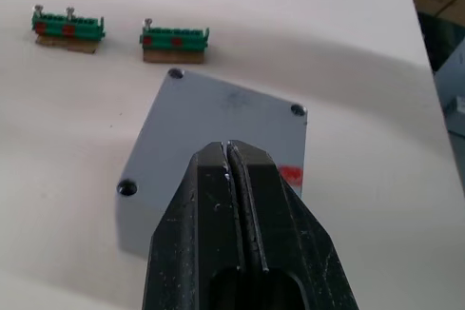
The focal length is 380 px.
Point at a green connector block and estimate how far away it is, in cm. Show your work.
Pixel: (47, 24)
Opposite edges: (32, 24), (104, 29)
Size in the image = sqrt((104 - 32)**2 + (29 - 24)**2) = 72 px
True size ~ 4.7 cm
Depth = focal length * true size / size in the image = 380 * 4.7 / 72 = 24.8 cm
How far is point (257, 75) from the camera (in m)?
0.270
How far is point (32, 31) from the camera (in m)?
0.263
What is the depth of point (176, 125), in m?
0.163
